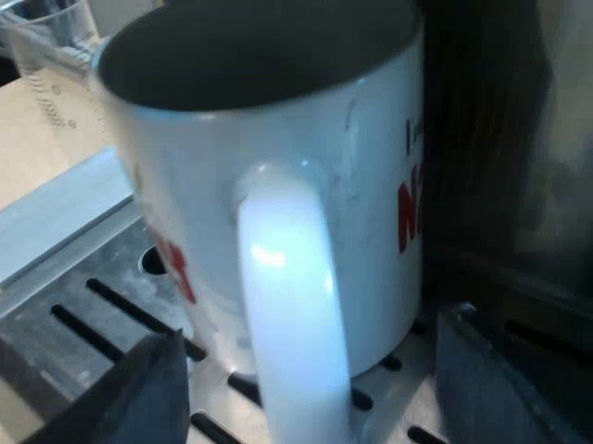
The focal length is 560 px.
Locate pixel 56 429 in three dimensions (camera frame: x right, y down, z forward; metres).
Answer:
(-0.033, 0.026, 0.076)

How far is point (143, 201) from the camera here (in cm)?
13.8

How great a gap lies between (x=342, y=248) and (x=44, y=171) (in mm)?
319

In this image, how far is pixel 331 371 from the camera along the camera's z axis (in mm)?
99

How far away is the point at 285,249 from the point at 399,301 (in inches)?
3.11

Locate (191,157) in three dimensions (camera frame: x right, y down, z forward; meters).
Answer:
(-0.023, -0.015, 0.115)

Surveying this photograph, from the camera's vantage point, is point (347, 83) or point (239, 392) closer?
point (347, 83)

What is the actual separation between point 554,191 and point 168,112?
0.111 m

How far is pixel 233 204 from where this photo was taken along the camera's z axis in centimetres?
12.0

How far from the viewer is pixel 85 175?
0.938ft

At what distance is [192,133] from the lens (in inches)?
4.37

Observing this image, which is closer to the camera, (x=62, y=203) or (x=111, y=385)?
(x=111, y=385)

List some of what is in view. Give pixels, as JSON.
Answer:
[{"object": "measuring glass", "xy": [46, 42]}]

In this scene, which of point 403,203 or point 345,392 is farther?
point 403,203

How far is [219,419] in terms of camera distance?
16.4cm

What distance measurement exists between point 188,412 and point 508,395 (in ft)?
0.217

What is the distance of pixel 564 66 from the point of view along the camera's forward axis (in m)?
0.140

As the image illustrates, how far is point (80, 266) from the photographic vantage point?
0.224m
